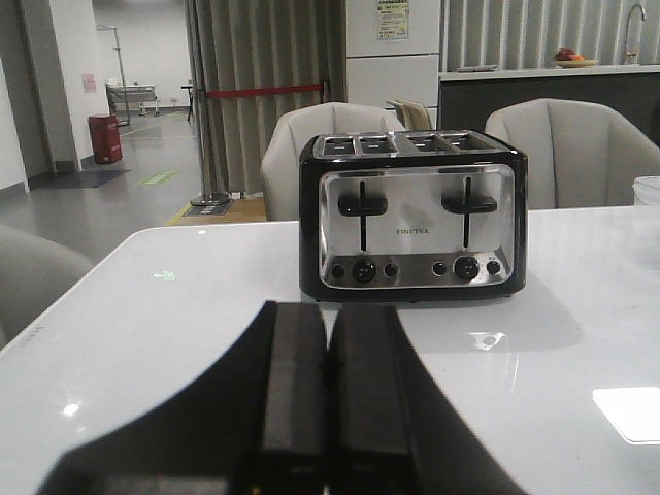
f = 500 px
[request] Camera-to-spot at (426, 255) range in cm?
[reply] Depth: 57.6cm.
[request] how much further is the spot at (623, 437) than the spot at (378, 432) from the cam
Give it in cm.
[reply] My estimate is 30.1cm.
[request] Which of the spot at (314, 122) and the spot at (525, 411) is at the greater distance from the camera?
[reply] The spot at (314, 122) is more distant.
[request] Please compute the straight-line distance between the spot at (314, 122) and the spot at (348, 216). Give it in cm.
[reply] Around 108.8cm, point to point.
